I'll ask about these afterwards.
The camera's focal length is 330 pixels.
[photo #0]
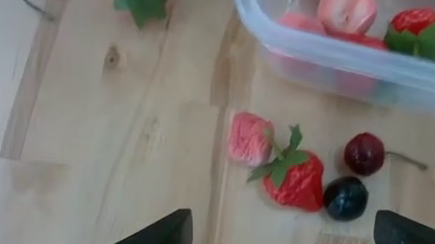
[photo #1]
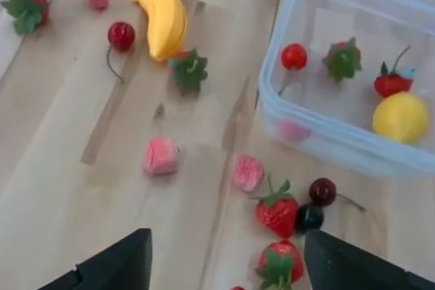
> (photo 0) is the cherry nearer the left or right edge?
Right.
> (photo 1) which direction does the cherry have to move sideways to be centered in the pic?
Left.
